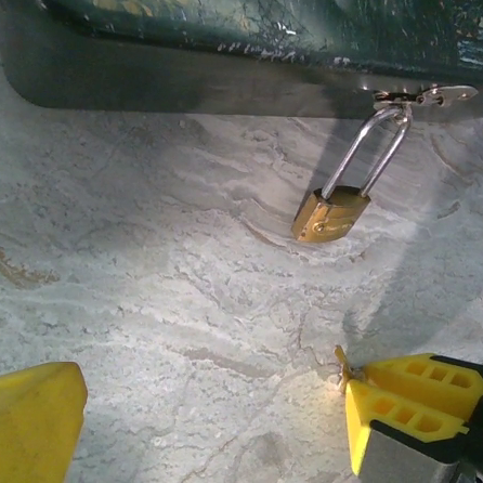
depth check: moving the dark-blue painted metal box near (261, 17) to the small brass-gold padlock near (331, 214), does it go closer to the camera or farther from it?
Farther.

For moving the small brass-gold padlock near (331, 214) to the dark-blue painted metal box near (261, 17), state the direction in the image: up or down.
Up.

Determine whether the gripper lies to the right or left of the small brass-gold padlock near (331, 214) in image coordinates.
Left.

